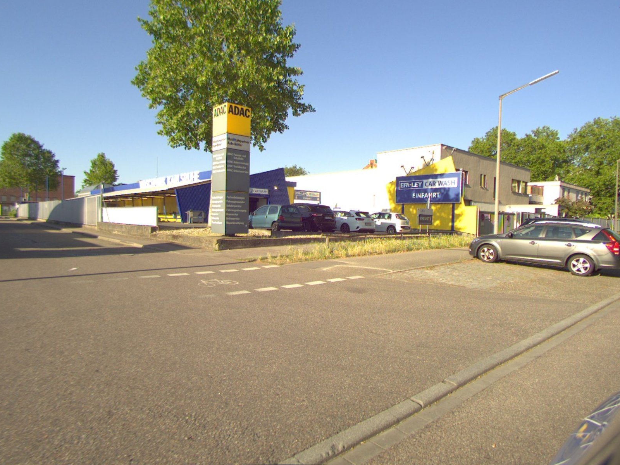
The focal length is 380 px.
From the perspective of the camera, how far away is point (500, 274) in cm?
1079

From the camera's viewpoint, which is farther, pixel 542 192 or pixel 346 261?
pixel 542 192

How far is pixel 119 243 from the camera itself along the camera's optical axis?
1730 centimetres

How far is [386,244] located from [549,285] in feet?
20.3

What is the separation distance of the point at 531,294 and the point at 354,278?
365cm

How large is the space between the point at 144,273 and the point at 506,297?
305 inches

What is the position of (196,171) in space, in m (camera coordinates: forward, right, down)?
(37.56, -11.35, -5.83)

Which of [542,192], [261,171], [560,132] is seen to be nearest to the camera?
[261,171]

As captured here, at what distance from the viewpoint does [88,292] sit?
6.59 meters

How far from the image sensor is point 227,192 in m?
15.1

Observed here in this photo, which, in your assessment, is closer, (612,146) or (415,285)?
(415,285)

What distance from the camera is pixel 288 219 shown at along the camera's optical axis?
1879 cm

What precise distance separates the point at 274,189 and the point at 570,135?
6782cm

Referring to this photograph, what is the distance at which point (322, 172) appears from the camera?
4539 centimetres

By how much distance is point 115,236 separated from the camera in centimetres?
2022

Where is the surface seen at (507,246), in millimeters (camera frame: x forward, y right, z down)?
(13353, 6604, 450)

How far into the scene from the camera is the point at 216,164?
15.6 meters

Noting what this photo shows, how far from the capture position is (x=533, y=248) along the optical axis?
42.0 feet

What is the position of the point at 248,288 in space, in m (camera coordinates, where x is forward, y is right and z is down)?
(7.65, -1.24, 1.07)

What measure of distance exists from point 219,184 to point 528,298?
11440 millimetres

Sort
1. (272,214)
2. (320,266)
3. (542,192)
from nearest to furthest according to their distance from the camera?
(320,266) < (272,214) < (542,192)

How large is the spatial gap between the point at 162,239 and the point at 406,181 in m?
22.6

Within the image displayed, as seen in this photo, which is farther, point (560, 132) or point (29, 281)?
point (560, 132)
